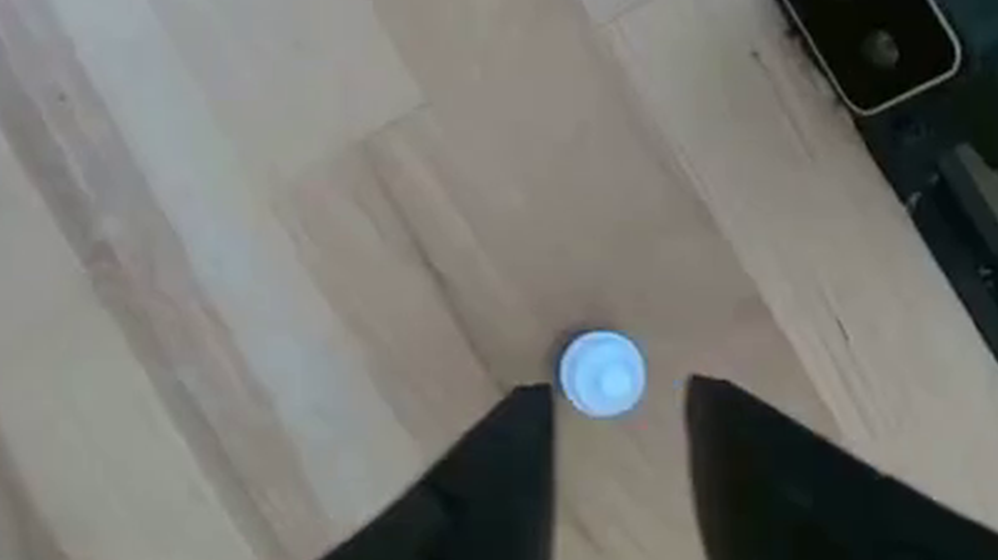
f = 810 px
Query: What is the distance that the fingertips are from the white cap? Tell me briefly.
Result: 5.2 centimeters in a straight line.
